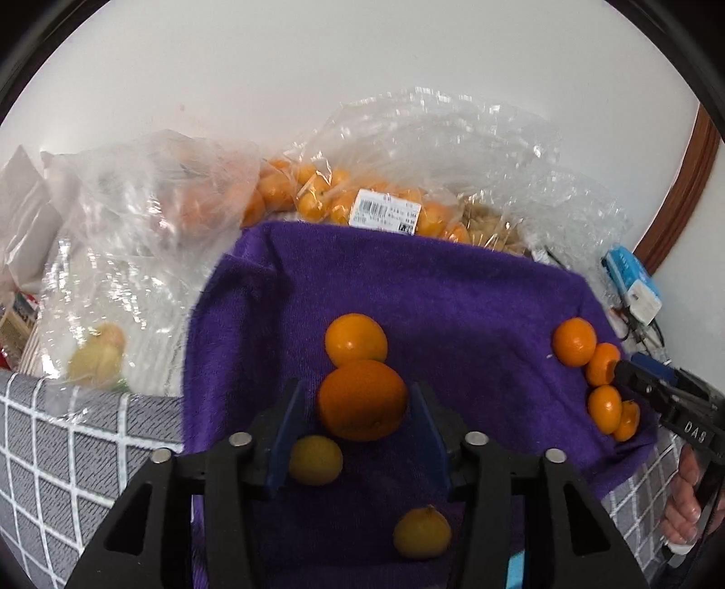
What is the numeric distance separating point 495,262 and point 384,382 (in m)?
0.162

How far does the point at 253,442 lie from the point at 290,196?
220 mm

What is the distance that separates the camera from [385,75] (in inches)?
8.37

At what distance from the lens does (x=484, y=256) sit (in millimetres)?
209

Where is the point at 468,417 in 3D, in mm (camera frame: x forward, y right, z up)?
(149, 65, -61)

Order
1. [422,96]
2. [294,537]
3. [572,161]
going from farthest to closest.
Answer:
1. [572,161]
2. [422,96]
3. [294,537]

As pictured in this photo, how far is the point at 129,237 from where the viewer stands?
141 mm

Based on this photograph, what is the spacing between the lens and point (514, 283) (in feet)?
0.731

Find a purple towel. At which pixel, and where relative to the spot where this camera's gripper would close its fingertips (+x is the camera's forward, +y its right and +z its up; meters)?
(453, 290), offset (0.082, 0.076, 0.054)

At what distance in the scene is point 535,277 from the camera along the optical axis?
22.3 cm

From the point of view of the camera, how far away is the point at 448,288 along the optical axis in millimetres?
212

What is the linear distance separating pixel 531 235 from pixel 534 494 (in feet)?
0.874

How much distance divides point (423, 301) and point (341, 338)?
3.47 inches

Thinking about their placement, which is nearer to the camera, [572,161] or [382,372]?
[382,372]

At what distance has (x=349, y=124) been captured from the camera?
0.698 ft

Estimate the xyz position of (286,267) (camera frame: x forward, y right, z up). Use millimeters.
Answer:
(178, -47, 30)

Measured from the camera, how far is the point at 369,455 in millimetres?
126
